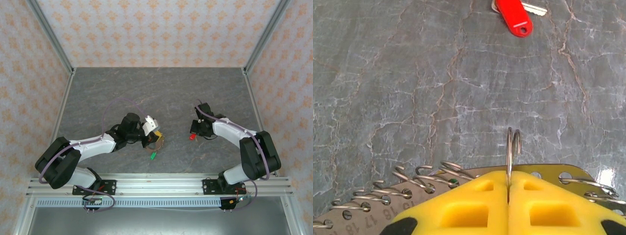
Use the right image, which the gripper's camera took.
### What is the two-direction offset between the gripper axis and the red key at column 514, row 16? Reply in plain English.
Translate 0.2 inches right and 0.2 inches up.

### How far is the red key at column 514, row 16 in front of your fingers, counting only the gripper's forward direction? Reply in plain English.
7.6 inches or so.

